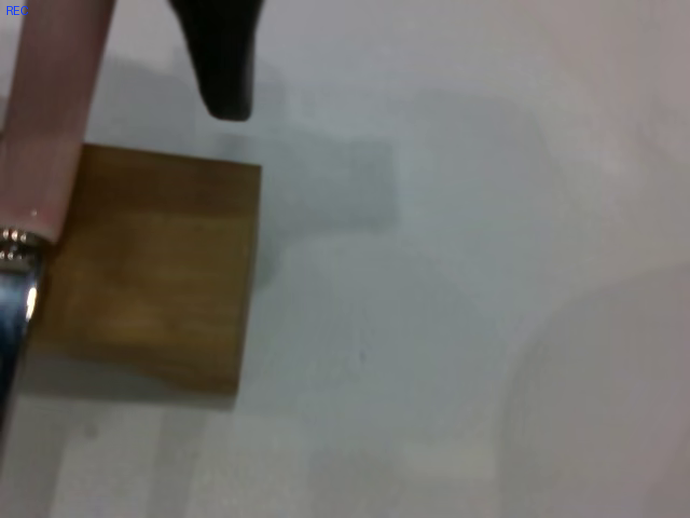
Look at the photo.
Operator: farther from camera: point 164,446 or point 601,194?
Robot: Point 601,194.
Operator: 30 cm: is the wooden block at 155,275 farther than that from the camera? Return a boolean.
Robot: False
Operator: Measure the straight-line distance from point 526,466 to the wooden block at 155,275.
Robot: 10.1 cm.
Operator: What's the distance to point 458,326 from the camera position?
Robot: 17.4 cm.
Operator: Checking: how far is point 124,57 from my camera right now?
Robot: 19.1 cm.
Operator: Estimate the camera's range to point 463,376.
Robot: 16.9 cm.
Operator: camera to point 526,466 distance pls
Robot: 16.2 cm.
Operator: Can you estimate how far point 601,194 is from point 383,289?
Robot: 7.5 cm.
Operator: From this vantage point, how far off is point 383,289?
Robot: 17.5 cm.
